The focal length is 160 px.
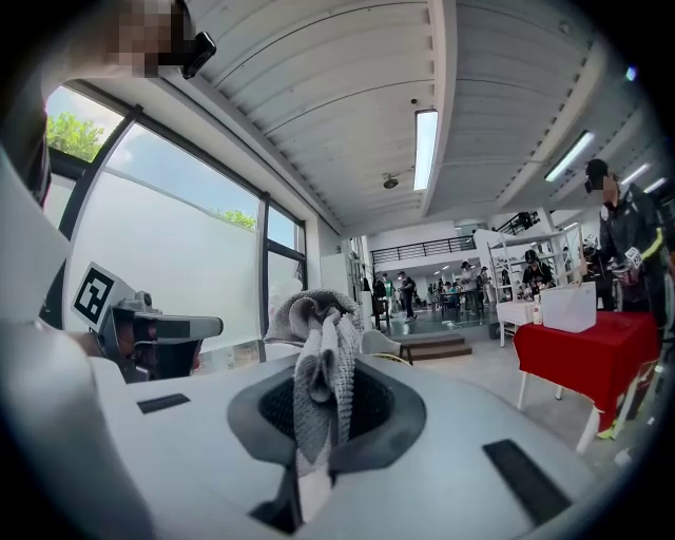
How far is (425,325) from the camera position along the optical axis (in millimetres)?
3649

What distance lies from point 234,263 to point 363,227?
9.418ft

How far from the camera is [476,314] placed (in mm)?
3318

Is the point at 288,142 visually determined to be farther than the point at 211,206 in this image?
Yes

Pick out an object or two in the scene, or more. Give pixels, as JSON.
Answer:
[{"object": "cloth", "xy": [314, 336]}]

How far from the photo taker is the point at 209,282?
4.063 ft

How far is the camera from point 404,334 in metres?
3.230

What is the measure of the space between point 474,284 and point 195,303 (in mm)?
5570

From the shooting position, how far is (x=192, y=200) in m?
1.094

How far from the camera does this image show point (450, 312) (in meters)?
3.993

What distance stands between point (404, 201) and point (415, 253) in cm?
195.9

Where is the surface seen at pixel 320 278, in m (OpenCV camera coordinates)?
(-0.233, 0.087, 2.489)

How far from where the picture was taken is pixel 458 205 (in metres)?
2.823

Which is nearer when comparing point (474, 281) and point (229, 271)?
point (229, 271)

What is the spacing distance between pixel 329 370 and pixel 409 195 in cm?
332.8

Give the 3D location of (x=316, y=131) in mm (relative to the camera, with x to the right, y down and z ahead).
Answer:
(-195, -1545, 1396)

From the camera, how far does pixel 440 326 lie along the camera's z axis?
129.95 inches
